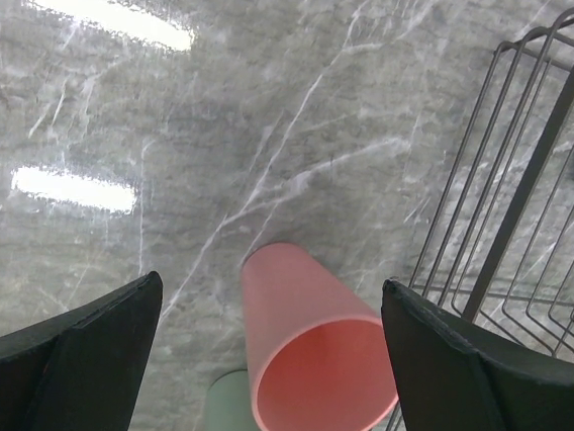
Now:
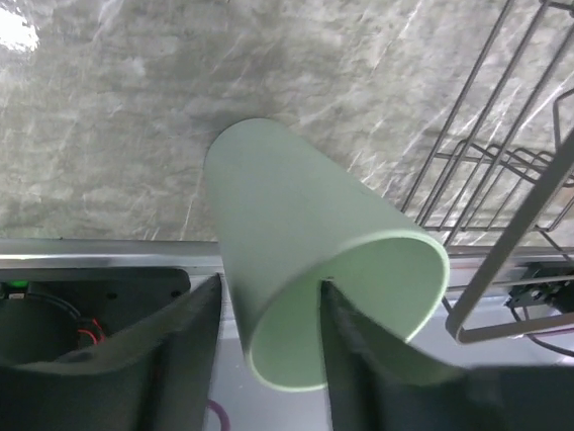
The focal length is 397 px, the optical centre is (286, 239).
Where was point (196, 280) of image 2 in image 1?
out of view
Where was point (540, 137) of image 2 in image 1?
hidden
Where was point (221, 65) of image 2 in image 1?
[218, 345]
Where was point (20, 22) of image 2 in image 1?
hidden
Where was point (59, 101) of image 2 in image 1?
hidden
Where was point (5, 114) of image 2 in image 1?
hidden
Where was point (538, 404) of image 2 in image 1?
on the gripper
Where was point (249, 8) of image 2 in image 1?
[234, 316]
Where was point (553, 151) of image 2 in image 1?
hidden
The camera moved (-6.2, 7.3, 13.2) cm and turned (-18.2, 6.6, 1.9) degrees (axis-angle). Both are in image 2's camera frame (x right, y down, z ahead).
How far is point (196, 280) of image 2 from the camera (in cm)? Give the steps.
In image 1: out of view, so can't triangulate
Depth ≈ 28.4 cm
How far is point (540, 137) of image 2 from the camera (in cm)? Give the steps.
In image 1: hidden, so can't triangulate
Depth ≈ 32.9 cm
